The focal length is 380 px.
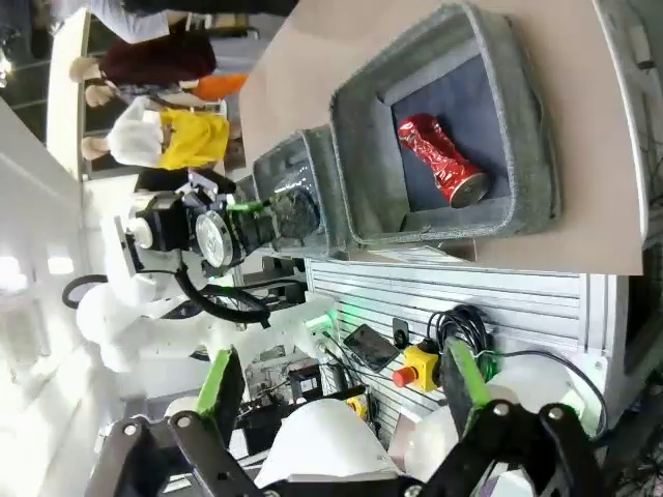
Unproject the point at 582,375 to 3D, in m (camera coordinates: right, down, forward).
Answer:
(0.347, 0.166, 0.418)

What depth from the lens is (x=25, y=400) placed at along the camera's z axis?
2026mm

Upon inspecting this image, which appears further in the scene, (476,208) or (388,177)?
(388,177)

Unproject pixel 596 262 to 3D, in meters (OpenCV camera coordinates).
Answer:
(0.245, 0.007, 0.287)

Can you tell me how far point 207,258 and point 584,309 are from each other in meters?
0.49

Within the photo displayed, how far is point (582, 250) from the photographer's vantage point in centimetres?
29.9

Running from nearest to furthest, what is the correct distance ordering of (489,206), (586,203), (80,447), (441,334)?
(586,203), (489,206), (441,334), (80,447)

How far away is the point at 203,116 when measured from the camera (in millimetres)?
2515

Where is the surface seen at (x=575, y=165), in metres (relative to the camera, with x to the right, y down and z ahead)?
(0.226, -0.084, 0.290)

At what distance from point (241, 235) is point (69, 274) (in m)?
4.83

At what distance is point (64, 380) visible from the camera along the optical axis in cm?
295.9

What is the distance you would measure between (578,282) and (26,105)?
5972mm

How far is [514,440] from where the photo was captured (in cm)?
8.9

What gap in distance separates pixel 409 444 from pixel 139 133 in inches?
99.81

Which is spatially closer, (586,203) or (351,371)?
(586,203)

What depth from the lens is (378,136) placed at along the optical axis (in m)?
0.54

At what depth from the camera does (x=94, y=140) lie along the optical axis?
7.171ft

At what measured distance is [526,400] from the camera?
1.363 ft

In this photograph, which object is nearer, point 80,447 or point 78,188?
point 80,447

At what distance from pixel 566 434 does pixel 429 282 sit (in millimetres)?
665

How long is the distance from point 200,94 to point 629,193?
110.91 inches

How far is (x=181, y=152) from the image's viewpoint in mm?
2441

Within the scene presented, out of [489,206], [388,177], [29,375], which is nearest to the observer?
[489,206]
